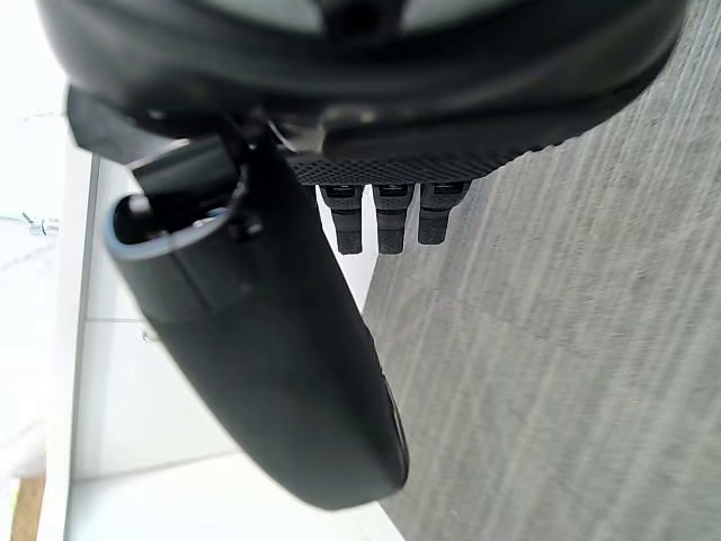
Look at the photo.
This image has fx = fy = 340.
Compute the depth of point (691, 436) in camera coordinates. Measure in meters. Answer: 0.455 m
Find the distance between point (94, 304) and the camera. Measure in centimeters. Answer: 67.8 cm
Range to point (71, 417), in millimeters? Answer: 709 mm
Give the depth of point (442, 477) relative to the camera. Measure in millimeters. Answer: 781 mm
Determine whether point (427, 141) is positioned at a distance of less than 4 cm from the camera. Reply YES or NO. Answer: NO
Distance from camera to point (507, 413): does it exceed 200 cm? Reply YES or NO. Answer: NO
